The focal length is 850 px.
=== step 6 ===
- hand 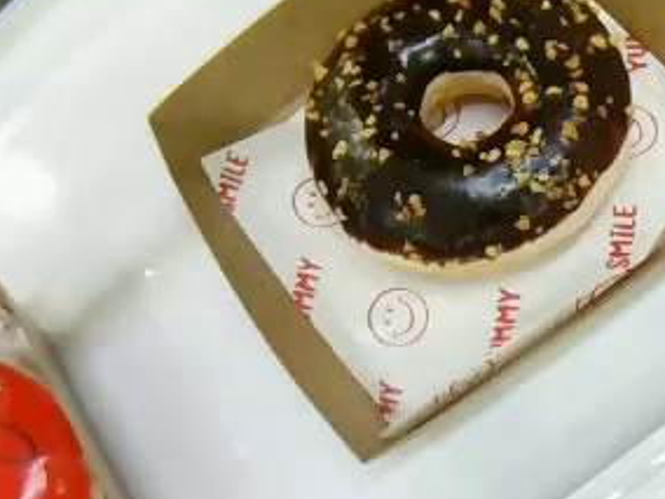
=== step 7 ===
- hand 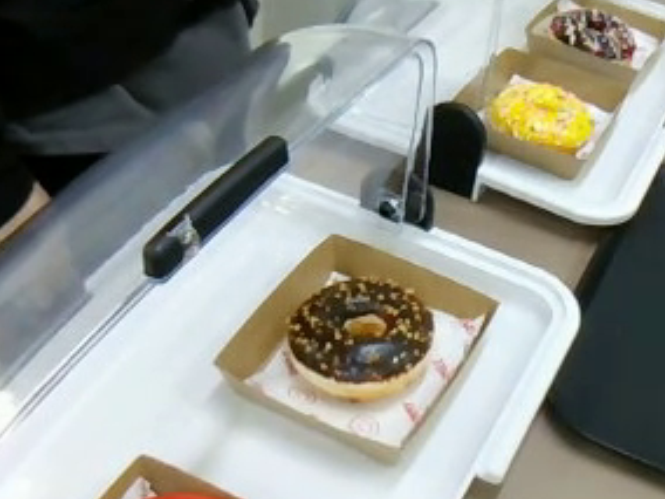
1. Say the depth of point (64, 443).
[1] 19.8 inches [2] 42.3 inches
1
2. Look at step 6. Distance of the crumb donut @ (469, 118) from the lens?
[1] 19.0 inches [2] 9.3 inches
2
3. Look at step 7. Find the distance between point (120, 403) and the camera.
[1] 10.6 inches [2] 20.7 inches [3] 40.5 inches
2
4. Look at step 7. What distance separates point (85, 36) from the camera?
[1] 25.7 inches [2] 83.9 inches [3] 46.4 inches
1
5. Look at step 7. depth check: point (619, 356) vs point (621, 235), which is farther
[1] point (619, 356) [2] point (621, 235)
2
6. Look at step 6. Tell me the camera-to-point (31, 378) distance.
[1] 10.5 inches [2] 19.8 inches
1
